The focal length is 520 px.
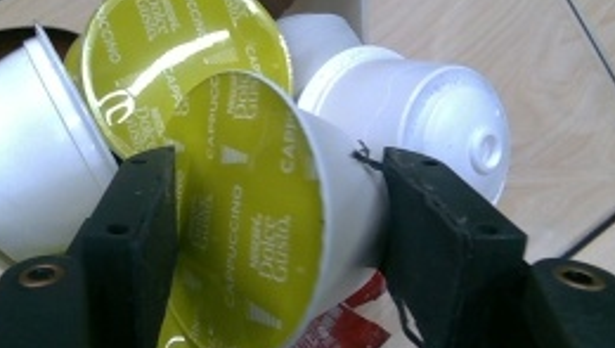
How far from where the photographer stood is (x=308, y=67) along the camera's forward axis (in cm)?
12.4

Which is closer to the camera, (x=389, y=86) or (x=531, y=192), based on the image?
(x=389, y=86)

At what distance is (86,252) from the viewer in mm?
65

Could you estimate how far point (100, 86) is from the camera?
9.9 cm

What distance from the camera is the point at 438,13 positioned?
1.297ft

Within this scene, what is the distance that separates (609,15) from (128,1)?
0.399 m

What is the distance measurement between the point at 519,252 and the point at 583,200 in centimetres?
29.1

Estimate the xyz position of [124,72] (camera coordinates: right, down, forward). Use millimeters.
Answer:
(-38, -21, 101)

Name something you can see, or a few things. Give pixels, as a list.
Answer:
- yellow-green foil lid (263, 218)
- clear plastic box (564, 58)

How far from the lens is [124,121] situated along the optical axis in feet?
0.328

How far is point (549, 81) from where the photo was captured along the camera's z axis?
37.0 cm

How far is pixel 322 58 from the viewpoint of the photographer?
125mm

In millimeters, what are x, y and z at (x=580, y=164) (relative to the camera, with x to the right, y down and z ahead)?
(167, -6, 343)

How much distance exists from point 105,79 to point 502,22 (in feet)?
1.166

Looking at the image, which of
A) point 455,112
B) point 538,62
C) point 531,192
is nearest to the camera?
point 455,112

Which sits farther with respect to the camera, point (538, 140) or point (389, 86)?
point (538, 140)

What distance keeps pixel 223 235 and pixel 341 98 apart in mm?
38

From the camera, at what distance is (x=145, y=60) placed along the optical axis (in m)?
0.103
